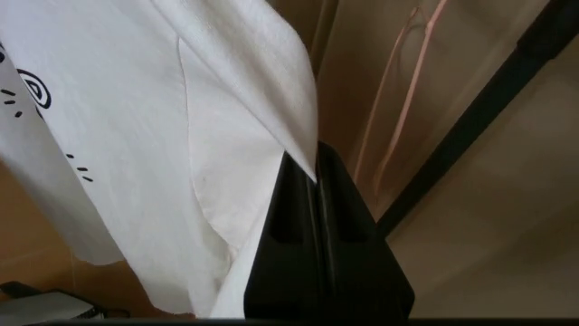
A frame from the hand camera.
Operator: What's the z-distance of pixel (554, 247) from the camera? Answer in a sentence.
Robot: By my estimate, pixel (554, 247) is 40.6 centimeters from the camera.
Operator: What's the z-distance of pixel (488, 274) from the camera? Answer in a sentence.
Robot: By my estimate, pixel (488, 274) is 52.1 centimeters from the camera.
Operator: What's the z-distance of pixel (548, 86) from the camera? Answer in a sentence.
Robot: By my estimate, pixel (548, 86) is 34.0 centimeters from the camera.
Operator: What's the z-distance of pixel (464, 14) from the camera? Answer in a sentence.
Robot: By my estimate, pixel (464, 14) is 39.2 centimeters from the camera.
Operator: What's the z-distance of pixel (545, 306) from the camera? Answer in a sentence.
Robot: By my estimate, pixel (545, 306) is 44.4 centimeters from the camera.
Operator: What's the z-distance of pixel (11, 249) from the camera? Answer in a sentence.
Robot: By my estimate, pixel (11, 249) is 100.6 centimeters from the camera.
